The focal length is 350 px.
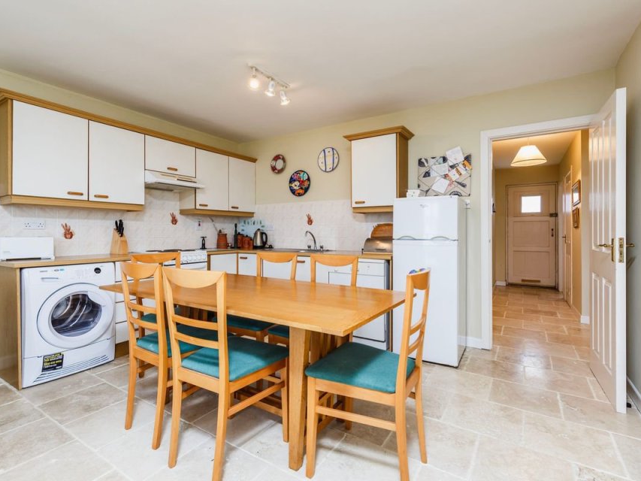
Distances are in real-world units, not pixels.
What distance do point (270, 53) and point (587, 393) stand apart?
10.9ft

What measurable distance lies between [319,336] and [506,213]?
6.81 metres

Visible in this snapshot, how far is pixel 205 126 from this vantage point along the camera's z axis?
427 cm

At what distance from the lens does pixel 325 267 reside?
3490mm

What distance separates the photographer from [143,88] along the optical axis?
10.4 feet

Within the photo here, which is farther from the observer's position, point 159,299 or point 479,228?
point 479,228

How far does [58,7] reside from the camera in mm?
2050

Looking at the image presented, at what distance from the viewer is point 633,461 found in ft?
5.47

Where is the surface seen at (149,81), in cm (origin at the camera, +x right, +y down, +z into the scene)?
(-150, -139, 303)

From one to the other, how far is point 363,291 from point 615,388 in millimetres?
1707

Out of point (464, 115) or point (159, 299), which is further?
point (464, 115)

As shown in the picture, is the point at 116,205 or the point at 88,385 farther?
the point at 116,205

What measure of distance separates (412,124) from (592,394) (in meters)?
2.79

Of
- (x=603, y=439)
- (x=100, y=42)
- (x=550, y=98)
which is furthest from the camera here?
(x=550, y=98)

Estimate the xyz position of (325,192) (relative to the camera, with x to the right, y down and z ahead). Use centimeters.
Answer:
(7, -61, 431)

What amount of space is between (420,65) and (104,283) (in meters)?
3.14

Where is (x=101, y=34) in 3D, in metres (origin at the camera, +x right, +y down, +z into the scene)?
(-1.47, -1.38, 2.33)

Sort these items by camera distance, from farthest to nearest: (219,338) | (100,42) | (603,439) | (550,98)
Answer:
(550,98) > (100,42) > (603,439) > (219,338)

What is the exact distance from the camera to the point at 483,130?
3296 mm

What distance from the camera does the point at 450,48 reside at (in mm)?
2500

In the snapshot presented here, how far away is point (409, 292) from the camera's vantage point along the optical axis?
56.2 inches

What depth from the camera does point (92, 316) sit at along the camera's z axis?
2.88 meters

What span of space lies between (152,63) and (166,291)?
2.06m
